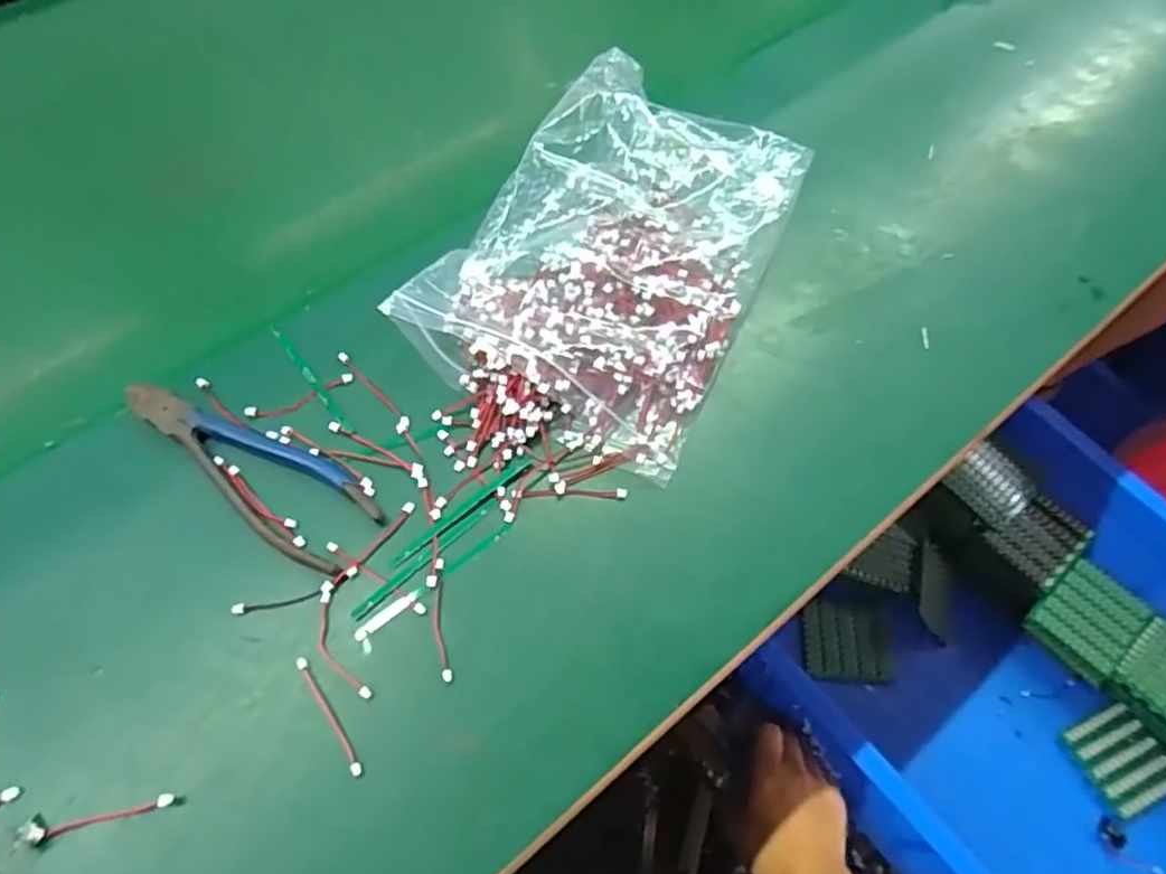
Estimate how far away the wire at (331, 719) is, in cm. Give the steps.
Edges: (300, 657), (360, 776)
True span parallel to the image plane ≈ 5.9 cm
Span in the image = sqrt((360 - 300)^2 + (776 - 657)^2) = 133 px
Focal length ≈ 720 px
Depth = focal length * true span / span in the image = 720 * 5.9 / 133 = 31.9 cm
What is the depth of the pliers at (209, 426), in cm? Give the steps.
Edges: (125, 390), (383, 520)
True span parallel to the image plane ≈ 14.5 cm
Span in the image = sqrt((383 - 125)^2 + (520 - 390)^2) = 289 px
Depth = focal length * true span / span in the image = 720 * 14.5 / 289 = 36.1 cm
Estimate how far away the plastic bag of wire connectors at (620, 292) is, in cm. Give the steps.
Edges: (627, 53), (456, 387)
True span parallel to the image plane ≈ 21.3 cm
Span in the image = sqrt((627 - 456)^2 + (387 - 53)^2) = 375 px
Depth = focal length * true span / span in the image = 720 * 21.3 / 375 = 40.9 cm
